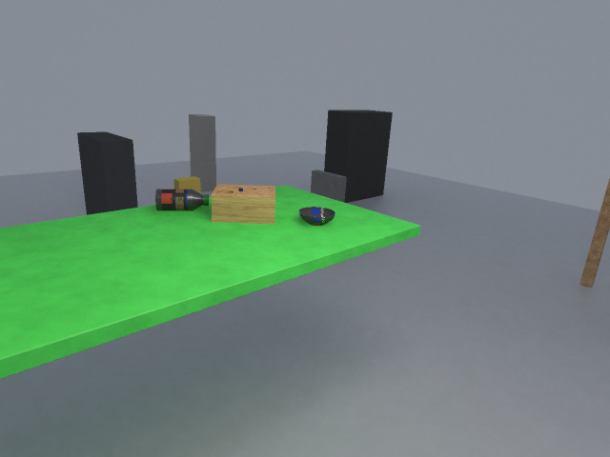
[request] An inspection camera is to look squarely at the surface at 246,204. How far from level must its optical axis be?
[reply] 0°
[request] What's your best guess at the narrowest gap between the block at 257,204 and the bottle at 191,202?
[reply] 2.2 centimetres
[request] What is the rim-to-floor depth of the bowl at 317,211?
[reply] 2.7 centimetres
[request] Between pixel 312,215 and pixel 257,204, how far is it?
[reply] 15.8 centimetres
